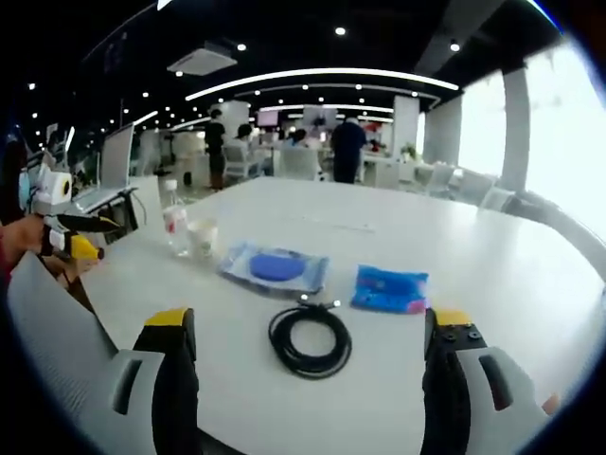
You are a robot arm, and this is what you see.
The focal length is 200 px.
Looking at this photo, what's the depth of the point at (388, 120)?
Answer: ~5.2 meters
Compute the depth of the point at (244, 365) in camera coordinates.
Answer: ~0.2 meters
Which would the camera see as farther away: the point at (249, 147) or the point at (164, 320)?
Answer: The point at (249, 147)
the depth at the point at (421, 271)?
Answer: ~0.4 meters
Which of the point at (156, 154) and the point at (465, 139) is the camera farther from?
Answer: The point at (156, 154)
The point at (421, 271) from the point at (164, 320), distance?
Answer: ~0.4 meters
